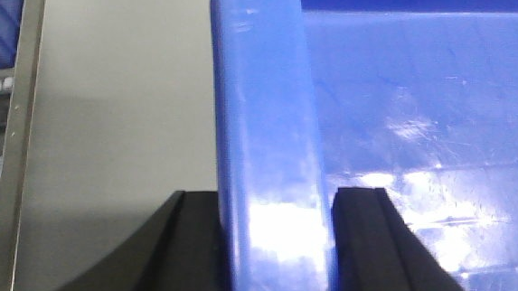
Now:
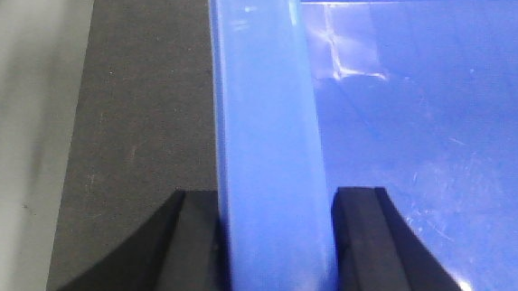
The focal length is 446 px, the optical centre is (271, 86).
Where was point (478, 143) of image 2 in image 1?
[474, 155]
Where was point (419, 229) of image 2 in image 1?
hidden
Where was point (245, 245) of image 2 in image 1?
moved
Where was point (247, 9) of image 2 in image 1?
moved
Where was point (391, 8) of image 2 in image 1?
[387, 20]
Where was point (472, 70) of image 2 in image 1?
[468, 82]
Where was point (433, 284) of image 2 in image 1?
on the gripper
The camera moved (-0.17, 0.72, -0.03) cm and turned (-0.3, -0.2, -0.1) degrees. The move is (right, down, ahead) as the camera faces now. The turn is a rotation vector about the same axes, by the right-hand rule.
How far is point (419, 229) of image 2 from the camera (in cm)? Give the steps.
In image 1: hidden, so can't triangulate
Depth by eye ~ 28.0 cm
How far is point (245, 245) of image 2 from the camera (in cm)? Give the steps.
In image 1: it moved, so can't triangulate
Depth by eye ~ 8.3 cm
